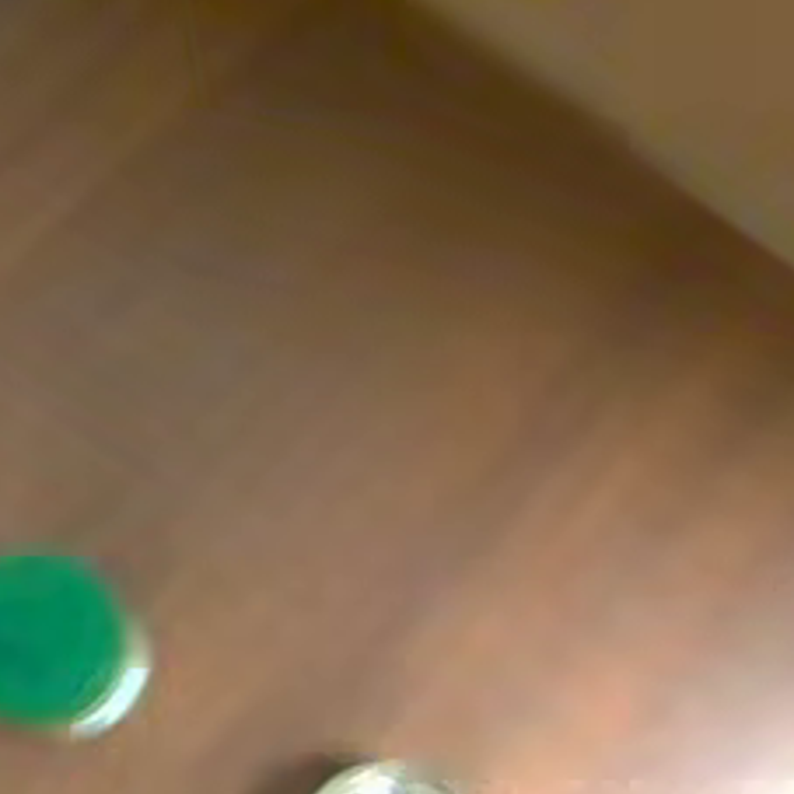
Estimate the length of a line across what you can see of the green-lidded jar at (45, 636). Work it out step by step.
Actual span: about 6.6 cm
Endpoints: (30, 729), (58, 557)
Apparent span = sqrt((58 - 30)^2 + (729 - 557)^2) = 174 px
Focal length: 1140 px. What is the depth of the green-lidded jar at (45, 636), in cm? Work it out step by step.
Distance = focal length * actual span / apparent span = 1140 * 6.6 / 174 = 43.2 cm
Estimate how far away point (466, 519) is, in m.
0.54
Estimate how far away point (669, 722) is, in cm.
51.6
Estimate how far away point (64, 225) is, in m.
0.58
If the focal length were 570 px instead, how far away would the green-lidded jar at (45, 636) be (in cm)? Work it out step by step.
Distance = focal length * actual span / apparent span = 570 * 6.6 / 174 = 21.6 cm
